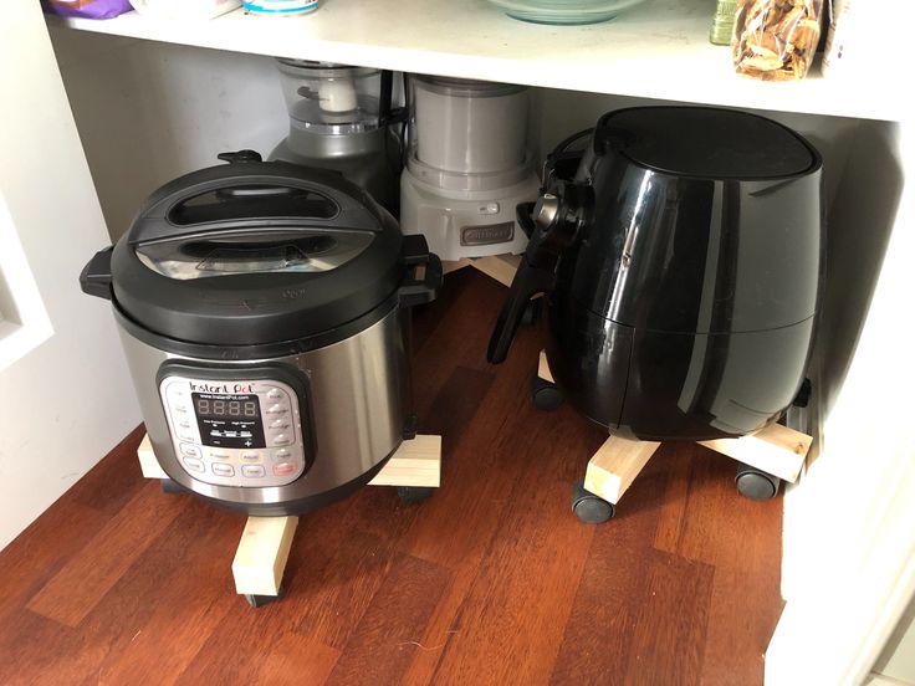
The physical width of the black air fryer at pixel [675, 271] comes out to 279 mm.
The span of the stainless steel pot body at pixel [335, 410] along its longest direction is 252 mm.
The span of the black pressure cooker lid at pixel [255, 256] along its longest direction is 265 mm.
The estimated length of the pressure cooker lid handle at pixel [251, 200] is 209 mm.
